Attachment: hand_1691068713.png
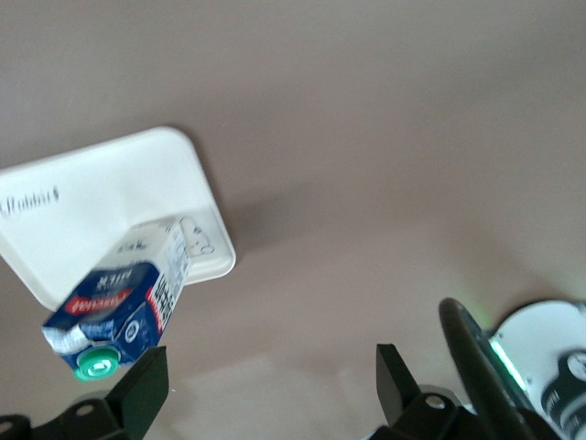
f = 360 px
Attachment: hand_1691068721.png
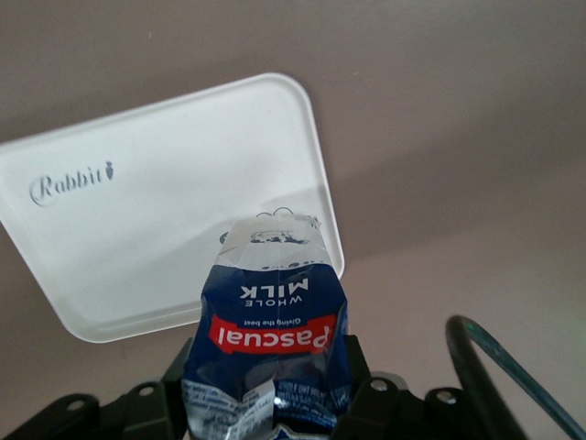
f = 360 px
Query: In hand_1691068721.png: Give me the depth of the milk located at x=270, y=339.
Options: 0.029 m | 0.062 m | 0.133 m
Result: 0.133 m
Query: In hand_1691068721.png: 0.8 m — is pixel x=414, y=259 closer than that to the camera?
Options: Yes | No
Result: Yes
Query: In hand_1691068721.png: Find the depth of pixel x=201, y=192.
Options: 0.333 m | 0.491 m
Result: 0.333 m
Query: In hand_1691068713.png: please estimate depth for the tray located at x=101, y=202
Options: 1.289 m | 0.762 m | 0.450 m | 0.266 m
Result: 0.450 m
